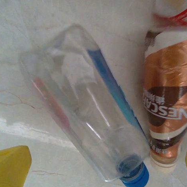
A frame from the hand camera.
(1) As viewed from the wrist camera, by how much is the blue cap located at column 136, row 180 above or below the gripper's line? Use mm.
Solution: Down 69 millimetres.
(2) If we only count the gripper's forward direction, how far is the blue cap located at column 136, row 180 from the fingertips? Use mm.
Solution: About 32 millimetres.
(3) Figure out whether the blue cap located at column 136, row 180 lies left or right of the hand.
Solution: Right.
